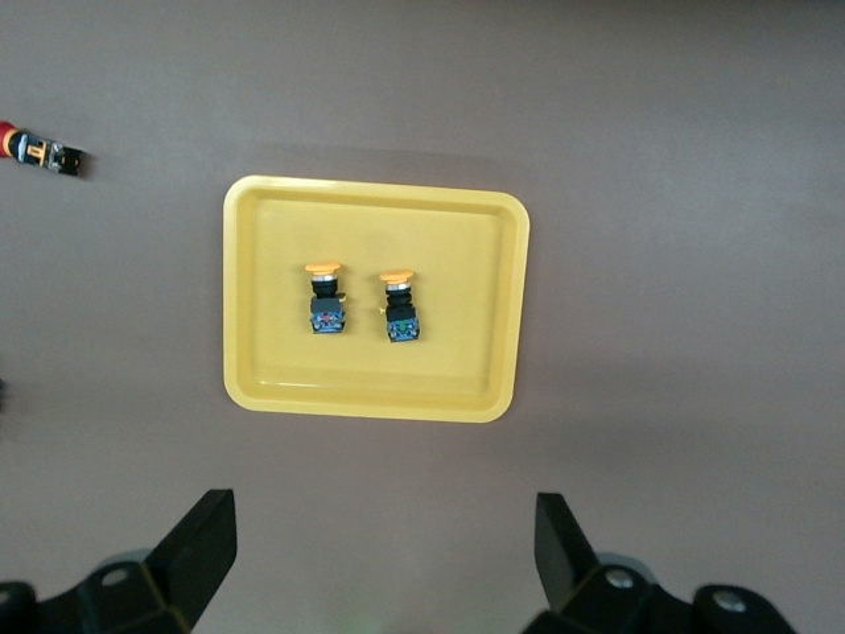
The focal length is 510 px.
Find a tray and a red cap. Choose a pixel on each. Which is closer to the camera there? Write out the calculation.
Tray: at (264, 332), depth ≈ 60.4 cm
Red cap: at (41, 151), depth ≈ 53.9 cm
Comparison: 53.9 < 60.4
Closer to the camera: red cap
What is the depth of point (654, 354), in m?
0.620
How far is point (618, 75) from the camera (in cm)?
56.3
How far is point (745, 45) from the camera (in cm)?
56.0
